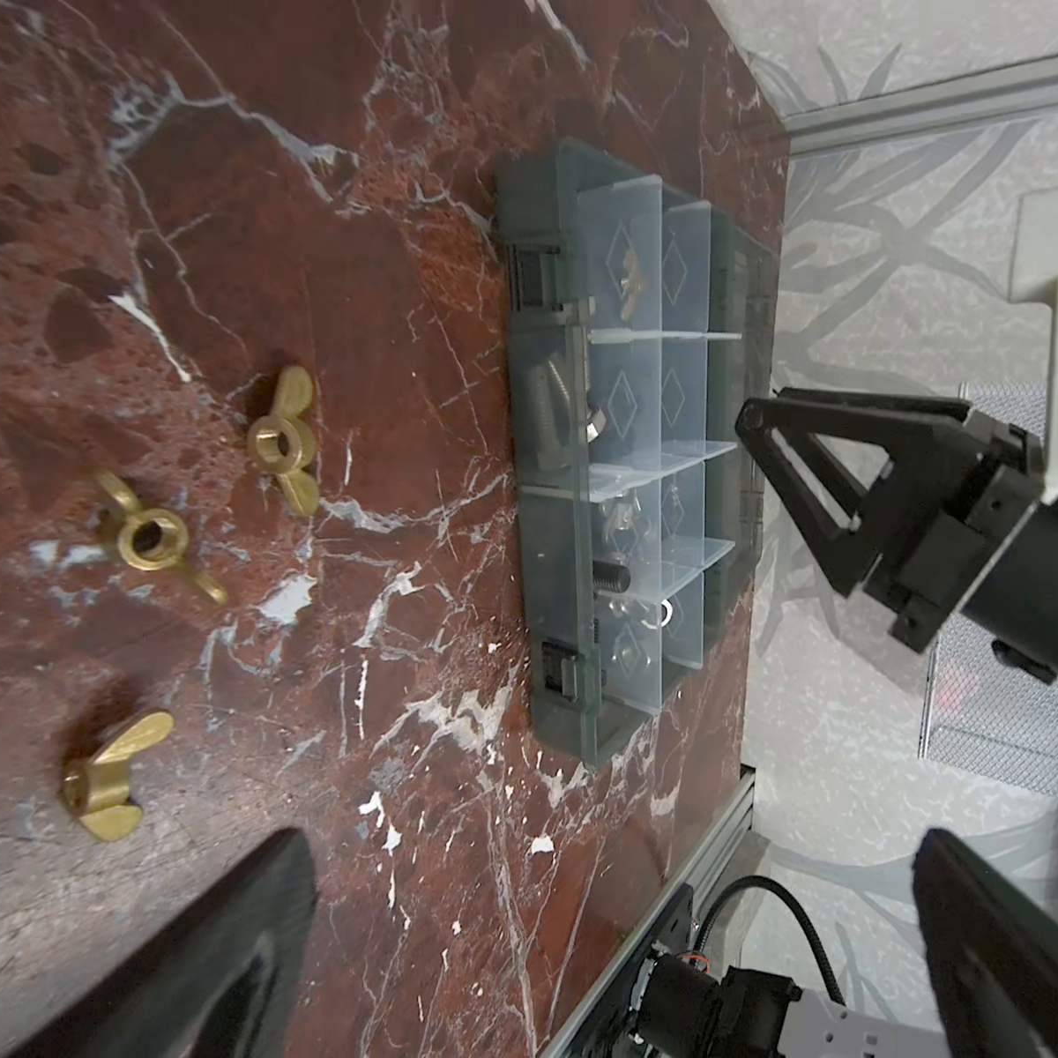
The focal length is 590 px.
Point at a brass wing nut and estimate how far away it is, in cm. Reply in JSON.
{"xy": [96, 777], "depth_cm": 16.4}
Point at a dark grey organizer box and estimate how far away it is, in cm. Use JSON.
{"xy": [643, 302], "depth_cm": 32.0}
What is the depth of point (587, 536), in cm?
29.9
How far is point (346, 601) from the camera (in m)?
0.240
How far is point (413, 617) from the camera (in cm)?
27.0
